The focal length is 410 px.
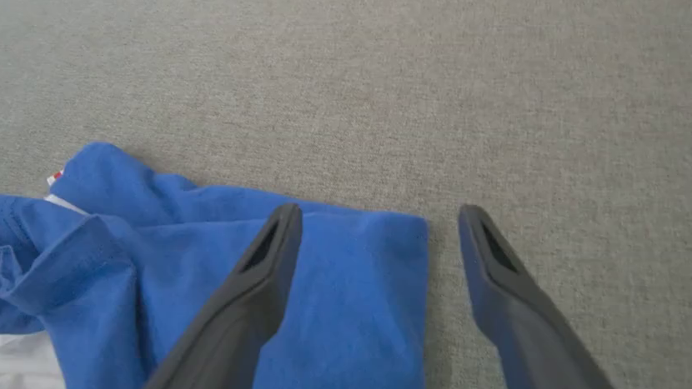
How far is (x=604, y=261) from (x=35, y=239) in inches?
10.38

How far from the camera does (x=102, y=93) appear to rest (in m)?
0.321

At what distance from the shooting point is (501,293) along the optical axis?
79 mm

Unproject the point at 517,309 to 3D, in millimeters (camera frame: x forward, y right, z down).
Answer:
(76, 32, 21)

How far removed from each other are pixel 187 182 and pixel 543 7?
10.25 inches

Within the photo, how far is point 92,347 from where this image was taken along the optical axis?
0.181 meters

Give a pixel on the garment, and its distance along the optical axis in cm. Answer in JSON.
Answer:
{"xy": [183, 297], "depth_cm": 18.7}

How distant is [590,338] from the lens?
0.547 feet

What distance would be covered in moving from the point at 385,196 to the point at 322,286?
60mm

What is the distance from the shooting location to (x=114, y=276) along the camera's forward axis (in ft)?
0.635

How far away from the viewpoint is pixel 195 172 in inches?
10.13

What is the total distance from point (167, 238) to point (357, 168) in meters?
0.100

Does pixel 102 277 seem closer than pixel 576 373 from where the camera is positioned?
No

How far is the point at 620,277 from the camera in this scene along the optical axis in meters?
0.174

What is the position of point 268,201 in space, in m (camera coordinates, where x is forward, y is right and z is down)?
(0.219, -0.040, 0.003)

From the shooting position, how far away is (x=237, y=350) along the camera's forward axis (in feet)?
0.242

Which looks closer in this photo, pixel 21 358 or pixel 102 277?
pixel 102 277

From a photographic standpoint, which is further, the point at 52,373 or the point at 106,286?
the point at 52,373
